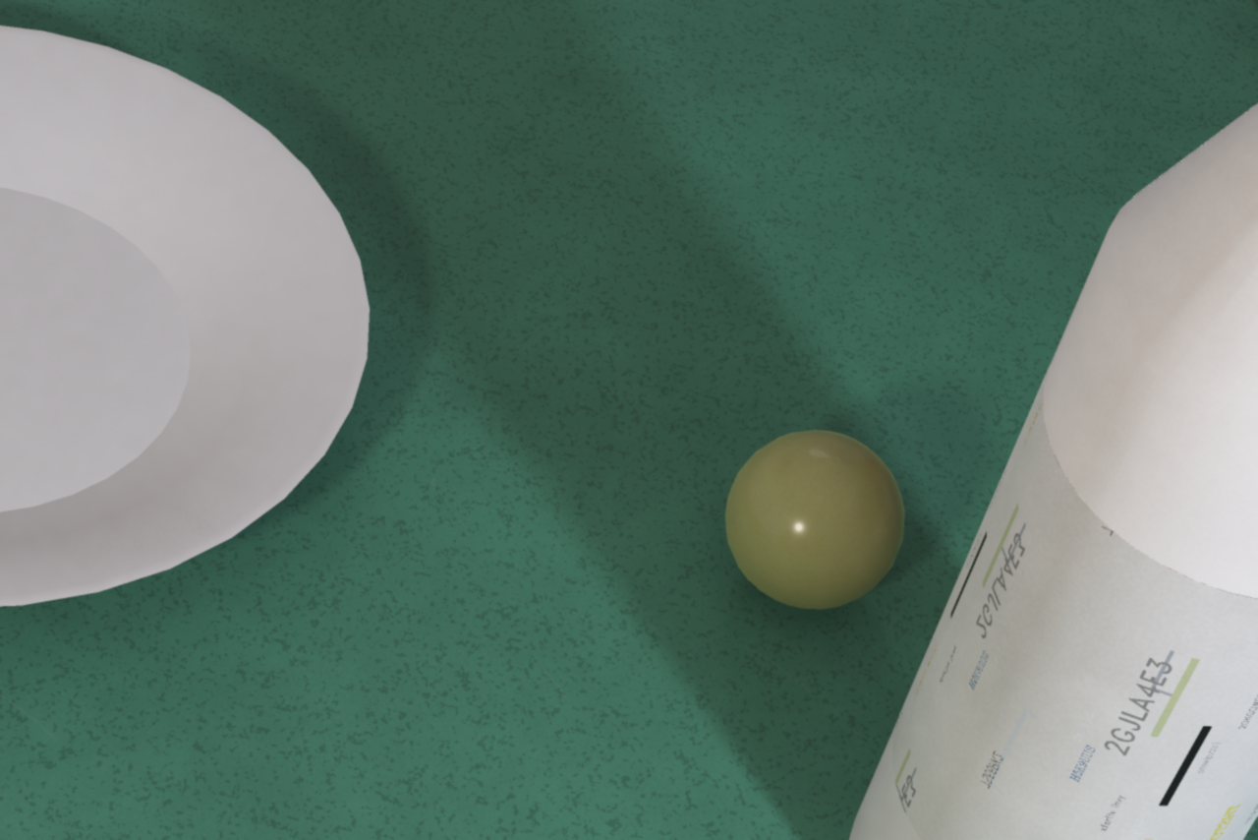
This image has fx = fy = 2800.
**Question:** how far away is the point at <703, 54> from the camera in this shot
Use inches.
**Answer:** The camera is 32.1 in from the point at <703, 54>.

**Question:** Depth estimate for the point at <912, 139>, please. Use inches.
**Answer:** That's 31.8 in.

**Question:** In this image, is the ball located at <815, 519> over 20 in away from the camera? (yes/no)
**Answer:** Yes

